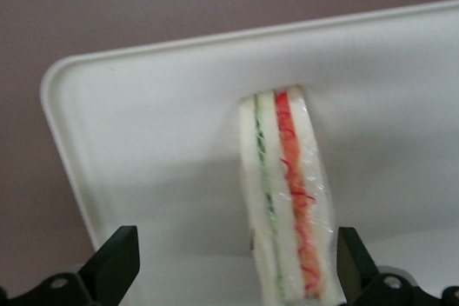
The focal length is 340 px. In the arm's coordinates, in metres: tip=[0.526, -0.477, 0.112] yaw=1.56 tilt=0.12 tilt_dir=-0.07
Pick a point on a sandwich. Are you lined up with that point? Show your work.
Sandwich: at (285, 206)
Going straight down, the gripper lands at: (246, 185)
Error right in the image ≈ 0.023 m
Error up in the image ≈ -0.010 m
Image right, in the arm's axes = (cos(yaw), sin(yaw)) = (cos(1.56), sin(1.56)) = (0.011, 1.000)
Image up, in the arm's axes = (-sin(yaw), cos(yaw)) = (-1.000, 0.011)
Move = error right · image right + error up · image up = 0.023 · (0.011, 1.000) + (-0.010) · (-1.000, 0.011) = (0.010, 0.023) m
Goal = tip + move = (0.526, -0.477) + (0.010, 0.023) = (0.536, -0.454) m
Length of the move = √(0.010² + 0.023²) = 0.025 m
Lined up (within 0.02 m)? 0.025 ≥ 0.02, so no
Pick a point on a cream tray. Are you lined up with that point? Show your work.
Cream tray: at (143, 109)
Going straight down, the gripper lands at: (246, 185)
Error right in the image ≈ -0.082 m
Error up in the image ≈ 0.034 m
Image right, in the arm's axes = (cos(yaw), sin(yaw)) = (cos(1.56), sin(1.56)) = (0.011, 1.000)
Image up, in the arm's axes = (-sin(yaw), cos(yaw)) = (-1.000, 0.011)
Move = error right · image right + error up · image up = -0.082 · (0.011, 1.000) + 0.034 · (-1.000, 0.011) = (-0.035, -0.082) m
Goal = tip + move = (0.526, -0.477) + (-0.035, -0.082) = (0.491, -0.559) m
Length of the move = √((-0.035)² + (-0.082)²) = 0.089 m
Lined up (within 0.02 m)? 0.089 ≥ 0.02, so no
